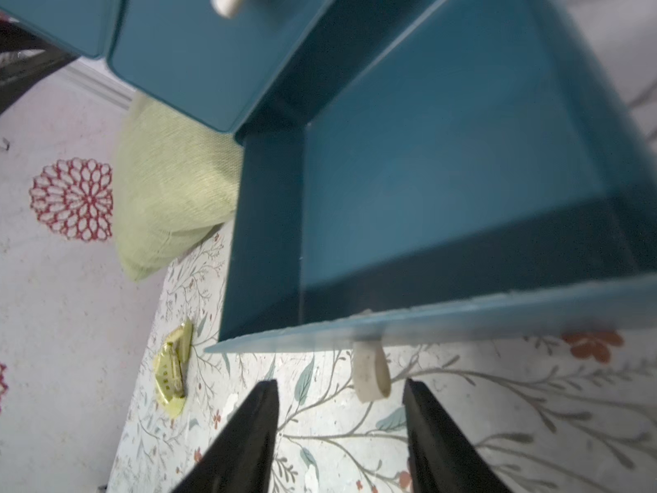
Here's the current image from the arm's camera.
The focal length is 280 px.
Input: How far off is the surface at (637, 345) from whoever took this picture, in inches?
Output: 3.2 in
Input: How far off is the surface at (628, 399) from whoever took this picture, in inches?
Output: 3.2 in
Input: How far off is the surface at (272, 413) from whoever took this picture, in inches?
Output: 3.8 in
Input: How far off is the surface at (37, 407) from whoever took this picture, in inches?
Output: 20.0 in
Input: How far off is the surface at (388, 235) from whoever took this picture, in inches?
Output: 6.2 in
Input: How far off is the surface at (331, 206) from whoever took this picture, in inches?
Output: 8.1 in
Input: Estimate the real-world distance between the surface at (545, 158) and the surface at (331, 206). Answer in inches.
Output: 5.1 in
